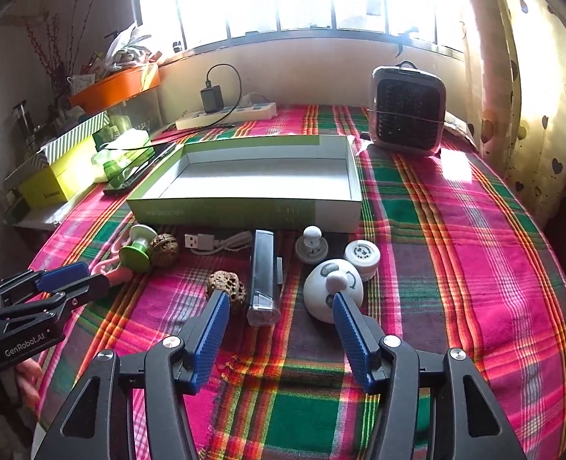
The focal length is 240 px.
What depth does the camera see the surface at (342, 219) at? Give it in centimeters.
19.3 centimeters.

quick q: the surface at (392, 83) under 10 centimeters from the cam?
Nope.

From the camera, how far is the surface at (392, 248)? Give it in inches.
7.4 inches.

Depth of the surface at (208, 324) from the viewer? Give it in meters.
0.087 meters.

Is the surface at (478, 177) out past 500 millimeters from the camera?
Nope.

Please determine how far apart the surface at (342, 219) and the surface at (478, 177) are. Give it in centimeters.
27.6 centimeters.

